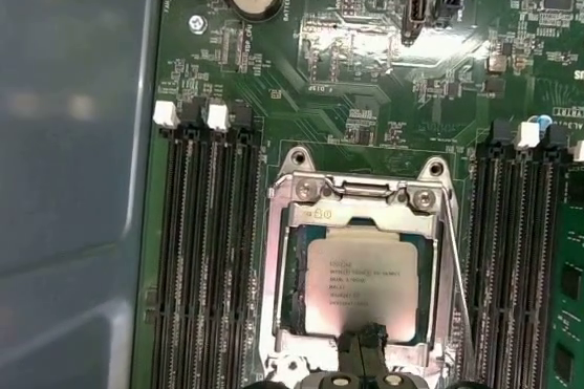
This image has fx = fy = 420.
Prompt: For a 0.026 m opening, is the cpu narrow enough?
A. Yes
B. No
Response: B.

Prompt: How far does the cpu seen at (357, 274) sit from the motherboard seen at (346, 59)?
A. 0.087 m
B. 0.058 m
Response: A.

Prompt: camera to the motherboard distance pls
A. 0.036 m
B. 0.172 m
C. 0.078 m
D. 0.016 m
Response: B.

